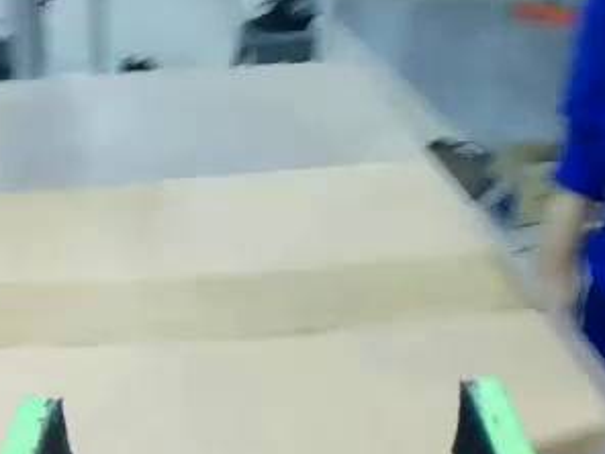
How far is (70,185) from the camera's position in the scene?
0.678 metres

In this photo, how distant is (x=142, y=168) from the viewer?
70.3 cm

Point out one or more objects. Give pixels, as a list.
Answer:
- box [189,362]

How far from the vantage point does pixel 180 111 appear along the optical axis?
0.830 m

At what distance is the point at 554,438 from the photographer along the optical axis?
0.321m

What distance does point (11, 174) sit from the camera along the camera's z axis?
70.4 centimetres

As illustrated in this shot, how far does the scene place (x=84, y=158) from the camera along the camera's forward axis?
731 mm
